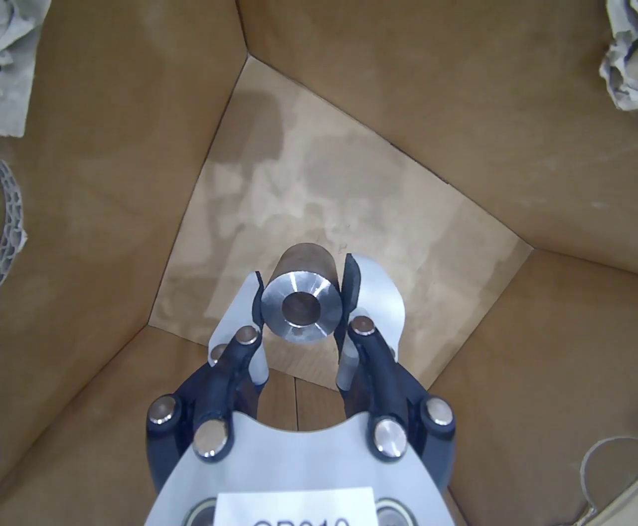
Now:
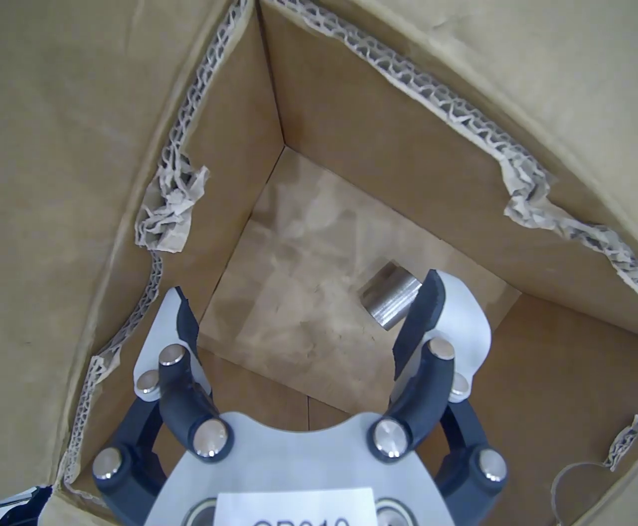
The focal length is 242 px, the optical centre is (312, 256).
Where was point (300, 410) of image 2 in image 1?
[284, 392]
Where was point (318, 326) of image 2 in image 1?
hidden
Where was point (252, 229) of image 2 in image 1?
[213, 175]
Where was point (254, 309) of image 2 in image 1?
[221, 276]
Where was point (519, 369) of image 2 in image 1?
[535, 333]
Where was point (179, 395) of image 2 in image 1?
on the gripper
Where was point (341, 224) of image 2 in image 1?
[327, 165]
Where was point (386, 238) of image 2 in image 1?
[383, 183]
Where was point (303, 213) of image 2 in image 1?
[277, 150]
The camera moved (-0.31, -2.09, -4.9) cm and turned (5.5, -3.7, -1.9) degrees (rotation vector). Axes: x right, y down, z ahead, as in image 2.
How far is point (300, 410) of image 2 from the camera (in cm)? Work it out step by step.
In image 1: (284, 392)
Lens distortion: small
Corrected for the turn = (284, 392) rotated by (-5.5, 3.7, 1.9) degrees = (293, 423)
Disparity in y = 423 - 410 = 13 px
Pixels from centre = 423 - 256 = 167 px
Depth = (focal length * move down - pixels from centre * move ahead) / disparity = (242 * (-2.09) - 167 * (-4.9)) / 13 = (-505.78 - (-818.3)) / 13 = 312.52 / 13 = 24.0 cm
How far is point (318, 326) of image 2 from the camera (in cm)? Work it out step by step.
In image 1: hidden, so can't triangulate
Estimated depth ~ 25.8 cm
